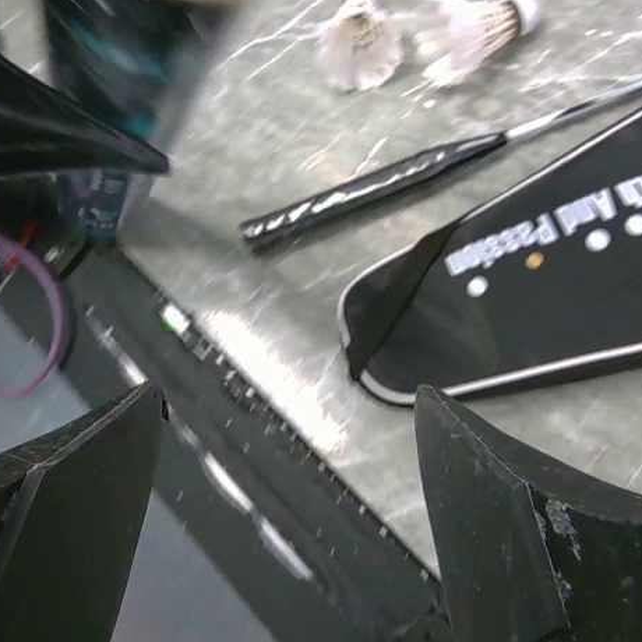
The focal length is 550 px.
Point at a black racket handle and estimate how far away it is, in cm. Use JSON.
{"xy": [296, 219], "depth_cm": 41.7}
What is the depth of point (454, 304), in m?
0.352
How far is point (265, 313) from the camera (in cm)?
43.9
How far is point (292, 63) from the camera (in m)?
0.470
